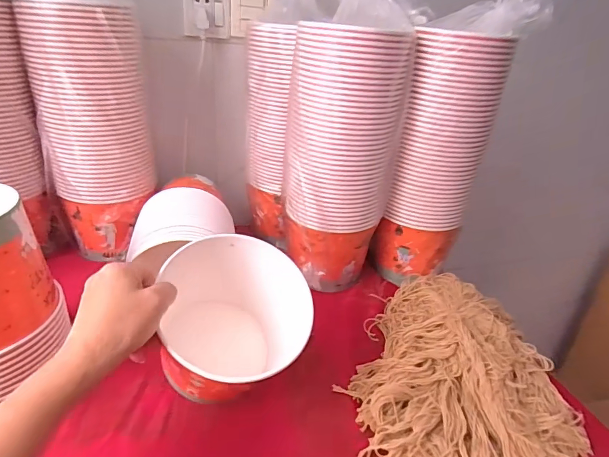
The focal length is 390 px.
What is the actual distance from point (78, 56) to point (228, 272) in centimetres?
40.0

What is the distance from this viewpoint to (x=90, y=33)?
22.35 inches

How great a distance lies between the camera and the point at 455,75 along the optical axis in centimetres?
57.2

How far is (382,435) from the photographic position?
1.490 ft

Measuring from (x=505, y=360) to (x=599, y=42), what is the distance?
1.616m

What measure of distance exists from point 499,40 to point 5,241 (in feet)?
2.107

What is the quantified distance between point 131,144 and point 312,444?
21.25 inches

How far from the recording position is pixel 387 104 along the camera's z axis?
0.567 meters

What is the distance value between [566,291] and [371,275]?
122.9cm

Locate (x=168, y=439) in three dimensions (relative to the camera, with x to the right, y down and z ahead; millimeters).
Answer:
(-153, 238, 444)

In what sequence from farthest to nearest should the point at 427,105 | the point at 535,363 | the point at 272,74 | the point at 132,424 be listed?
the point at 272,74 → the point at 427,105 → the point at 535,363 → the point at 132,424

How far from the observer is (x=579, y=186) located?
1.540 meters

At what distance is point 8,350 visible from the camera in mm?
407

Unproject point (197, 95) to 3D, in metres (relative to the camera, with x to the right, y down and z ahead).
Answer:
(-0.217, -0.269, 0.798)

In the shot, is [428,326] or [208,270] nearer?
[208,270]

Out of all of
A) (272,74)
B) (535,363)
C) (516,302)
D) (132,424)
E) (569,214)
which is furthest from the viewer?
(516,302)

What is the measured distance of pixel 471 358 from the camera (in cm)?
49.3

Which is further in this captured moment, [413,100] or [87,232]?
[87,232]

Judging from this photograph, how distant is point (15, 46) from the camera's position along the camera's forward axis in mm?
588

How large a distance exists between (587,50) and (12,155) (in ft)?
6.336

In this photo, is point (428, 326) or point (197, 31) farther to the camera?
point (197, 31)

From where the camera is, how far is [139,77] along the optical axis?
0.642 metres

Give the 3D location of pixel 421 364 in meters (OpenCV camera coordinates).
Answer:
(0.155, 0.180, 0.521)
